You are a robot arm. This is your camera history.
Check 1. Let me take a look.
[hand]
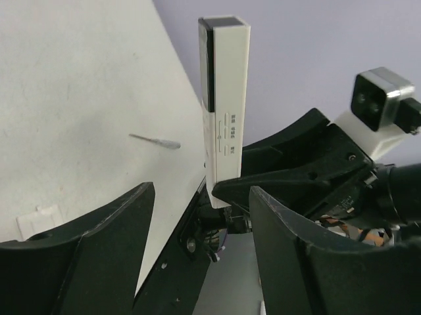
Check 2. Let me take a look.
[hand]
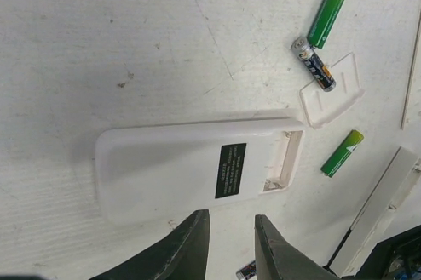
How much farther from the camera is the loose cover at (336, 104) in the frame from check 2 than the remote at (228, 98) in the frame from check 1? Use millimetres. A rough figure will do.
80 mm

